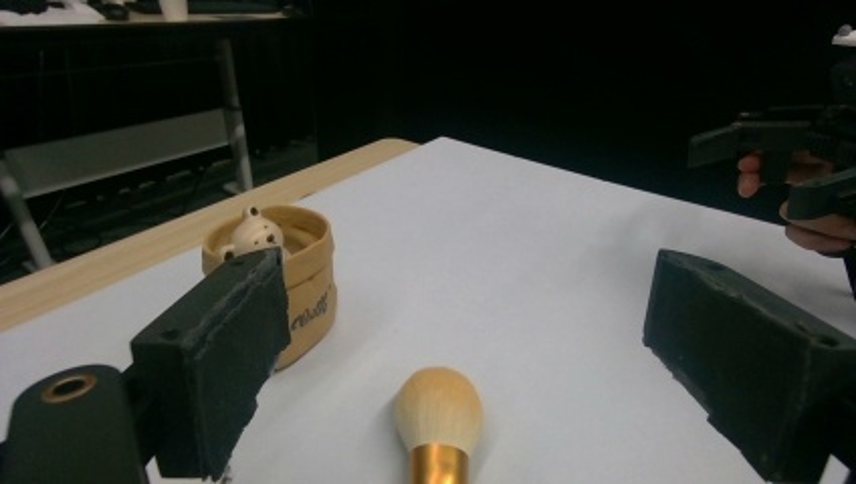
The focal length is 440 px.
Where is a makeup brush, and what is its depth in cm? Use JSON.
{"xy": [439, 404], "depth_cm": 22.4}
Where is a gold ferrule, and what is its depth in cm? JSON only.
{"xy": [439, 460], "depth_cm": 20.8}
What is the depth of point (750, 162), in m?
0.360
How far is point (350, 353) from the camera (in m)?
0.294
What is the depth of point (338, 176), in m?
0.586
